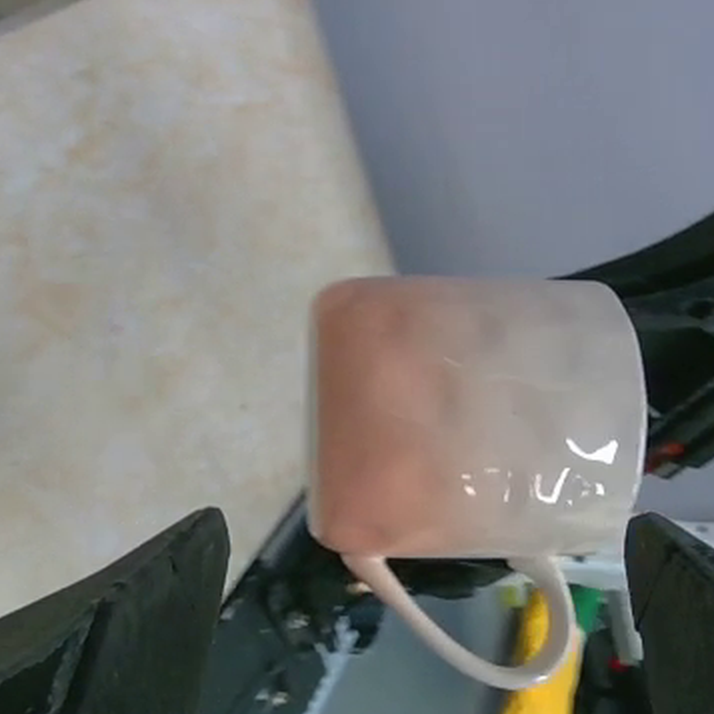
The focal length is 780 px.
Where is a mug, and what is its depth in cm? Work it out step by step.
Location: (481, 407)
Edges: (311, 480), (637, 485)
Apparent size = sqrt((637 - 311)^2 + (485 - 480)^2) = 326 px
Actual size: about 8.8 cm
Distance from the camera = focal length * actual size / apparent size = 780 * 8.8 / 326 = 21.1 cm
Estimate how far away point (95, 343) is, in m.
0.411
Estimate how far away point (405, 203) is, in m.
0.766
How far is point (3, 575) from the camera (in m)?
0.351
